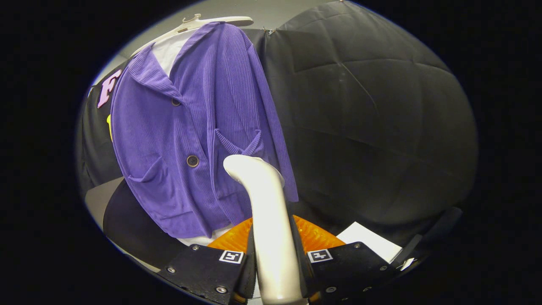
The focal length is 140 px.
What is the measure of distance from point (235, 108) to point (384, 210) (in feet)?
2.194

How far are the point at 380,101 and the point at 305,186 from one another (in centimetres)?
69.7

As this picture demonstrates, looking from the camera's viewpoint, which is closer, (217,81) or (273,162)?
(217,81)

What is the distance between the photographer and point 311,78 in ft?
1.814

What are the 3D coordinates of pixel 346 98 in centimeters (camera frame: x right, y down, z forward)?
(28.4, -26.8, 44.9)

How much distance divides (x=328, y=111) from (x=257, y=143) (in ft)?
1.544

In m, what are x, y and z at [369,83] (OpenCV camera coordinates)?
(0.334, -0.300, 0.331)

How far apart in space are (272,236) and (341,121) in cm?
56.1

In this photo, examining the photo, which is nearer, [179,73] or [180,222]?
[179,73]

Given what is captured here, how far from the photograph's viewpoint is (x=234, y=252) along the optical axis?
0.219 feet

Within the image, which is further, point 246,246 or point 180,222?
point 180,222

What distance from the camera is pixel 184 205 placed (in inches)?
8.65

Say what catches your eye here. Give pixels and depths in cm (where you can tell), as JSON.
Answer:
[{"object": "white garment steamer", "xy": [266, 212], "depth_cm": 11.3}, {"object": "white shirt", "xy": [167, 51]}, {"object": "black cloth wall", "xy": [372, 127], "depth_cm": 39.5}, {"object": "purple ribbed jacket", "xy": [199, 127], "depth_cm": 19.9}, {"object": "white hanger", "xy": [211, 22]}, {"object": "white sheet", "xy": [368, 241]}]

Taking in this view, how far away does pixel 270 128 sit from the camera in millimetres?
258

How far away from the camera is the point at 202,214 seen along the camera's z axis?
234 millimetres

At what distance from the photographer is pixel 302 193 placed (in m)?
0.886

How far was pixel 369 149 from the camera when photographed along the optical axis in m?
0.436

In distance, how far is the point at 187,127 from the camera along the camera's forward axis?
19.0 cm
